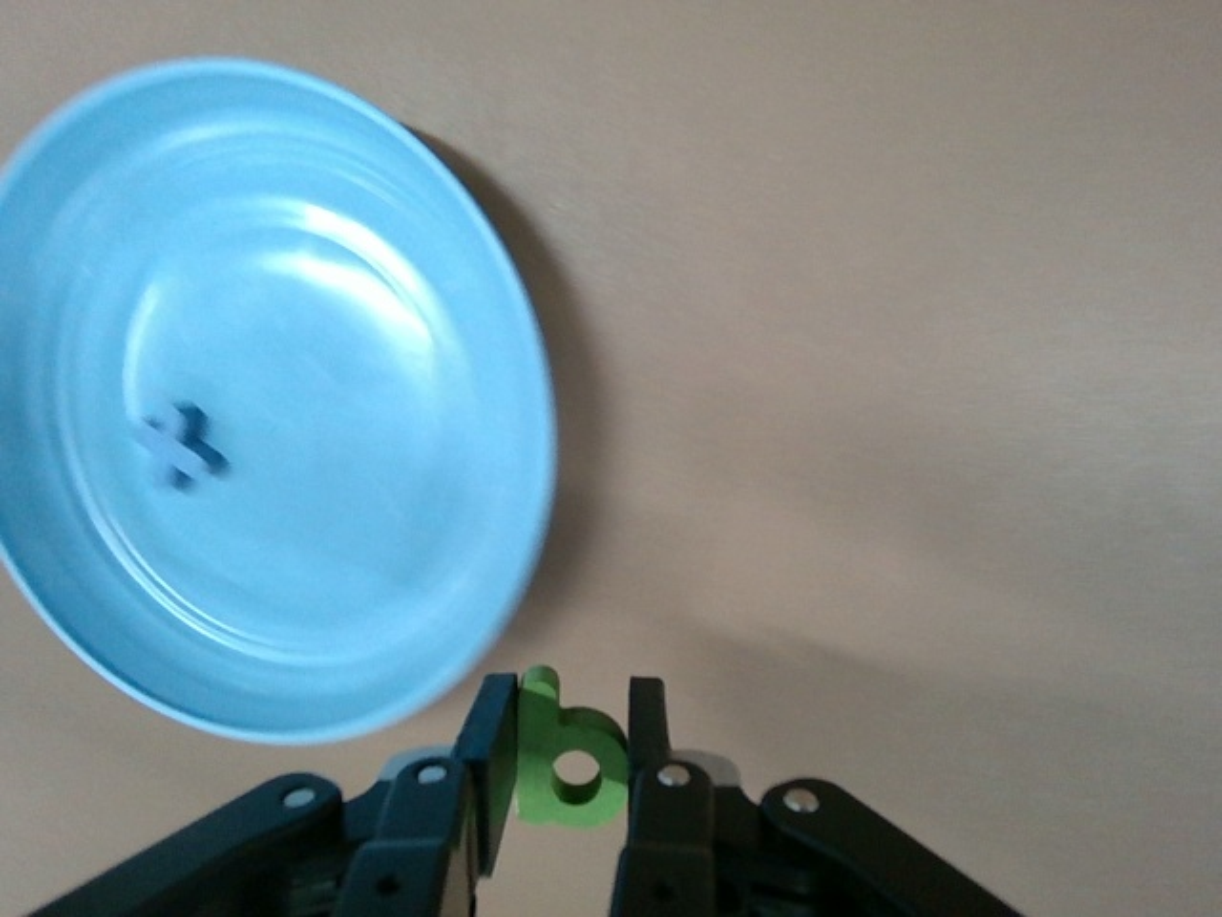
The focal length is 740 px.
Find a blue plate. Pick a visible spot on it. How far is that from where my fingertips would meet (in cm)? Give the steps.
Where the fingertips would meet: at (570, 746), depth ≈ 16.4 cm
Blue plate: at (277, 428), depth ≈ 23.5 cm
Ahead = object depth - fingertip depth = 23.5 - 16.4 = 7.1 cm
Right of the fingertips ≈ -9.8 cm
Down from the fingertips ≈ -7.4 cm
Distance = √(ahead² + right² + down²) = √(7.1² + (-9.8)² + (-7.4)²) = 14.2 cm
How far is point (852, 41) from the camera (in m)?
0.189
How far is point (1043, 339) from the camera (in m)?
0.192
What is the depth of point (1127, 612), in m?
0.200
